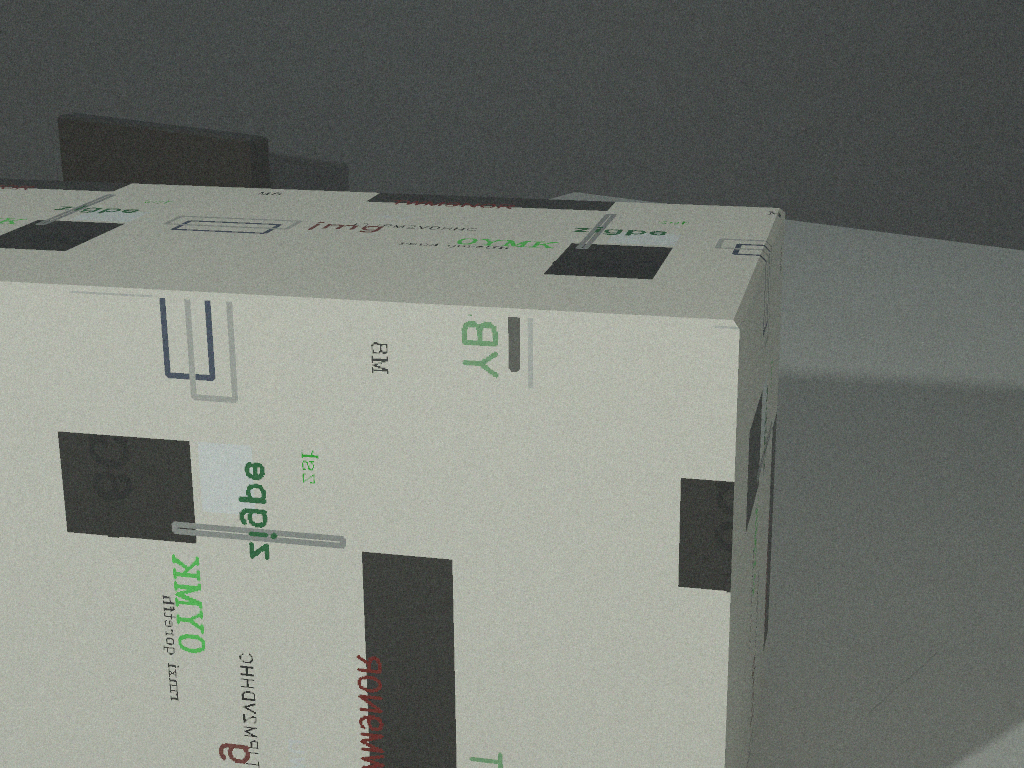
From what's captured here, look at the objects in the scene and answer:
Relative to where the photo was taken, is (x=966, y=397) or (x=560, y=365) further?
(x=966, y=397)

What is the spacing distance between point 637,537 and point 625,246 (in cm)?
4.5

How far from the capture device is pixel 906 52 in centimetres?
282.2

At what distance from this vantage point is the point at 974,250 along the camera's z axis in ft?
1.815

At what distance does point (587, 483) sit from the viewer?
0.638ft

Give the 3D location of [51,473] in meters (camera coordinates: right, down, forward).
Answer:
(-0.058, 0.011, 0.211)

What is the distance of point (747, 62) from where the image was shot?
9.383 feet

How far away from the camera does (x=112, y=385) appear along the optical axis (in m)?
0.205

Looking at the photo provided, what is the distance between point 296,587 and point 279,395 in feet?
0.083

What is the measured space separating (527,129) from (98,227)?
274.3cm

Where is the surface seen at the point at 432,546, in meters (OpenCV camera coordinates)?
(-0.010, 0.020, 0.201)

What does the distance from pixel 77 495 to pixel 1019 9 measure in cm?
279.5

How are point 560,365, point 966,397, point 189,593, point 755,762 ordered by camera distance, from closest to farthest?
point 560,365 → point 189,593 → point 755,762 → point 966,397

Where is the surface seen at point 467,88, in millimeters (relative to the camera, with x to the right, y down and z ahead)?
(-79, -522, 2935)

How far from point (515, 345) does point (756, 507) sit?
0.052m

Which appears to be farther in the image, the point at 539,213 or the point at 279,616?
the point at 539,213

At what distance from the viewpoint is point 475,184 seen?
298.5 cm

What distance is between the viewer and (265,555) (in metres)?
0.207

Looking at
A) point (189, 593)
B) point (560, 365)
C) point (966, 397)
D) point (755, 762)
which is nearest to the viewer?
point (560, 365)

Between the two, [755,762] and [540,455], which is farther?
[755,762]

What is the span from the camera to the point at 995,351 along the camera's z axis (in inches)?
17.35

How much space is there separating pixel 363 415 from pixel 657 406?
1.40 inches

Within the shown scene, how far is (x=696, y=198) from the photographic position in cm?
294.2
